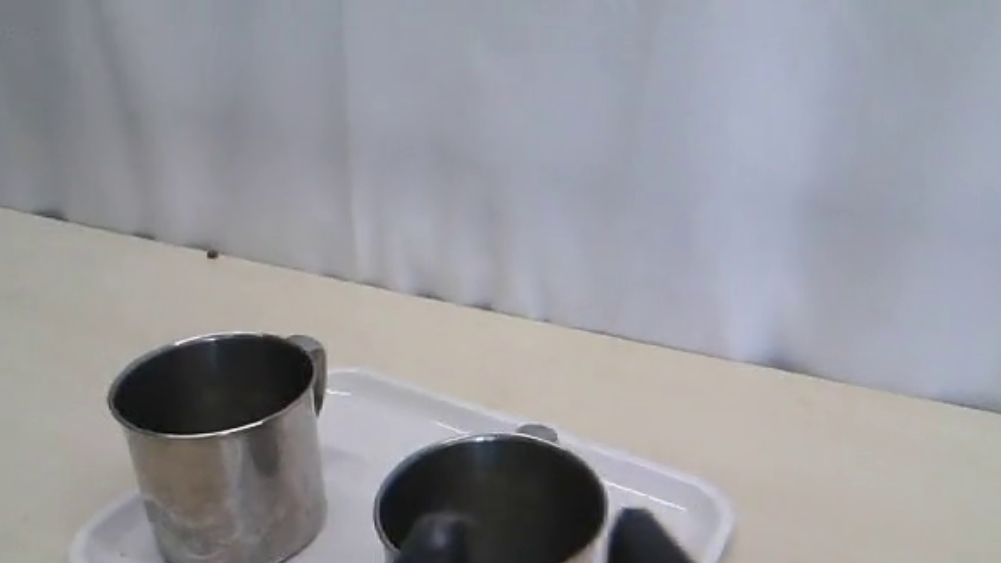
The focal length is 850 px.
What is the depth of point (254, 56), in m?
0.60
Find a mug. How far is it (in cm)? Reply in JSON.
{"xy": [218, 411], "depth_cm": 40.5}
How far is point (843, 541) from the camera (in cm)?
41.8
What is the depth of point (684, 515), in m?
0.43
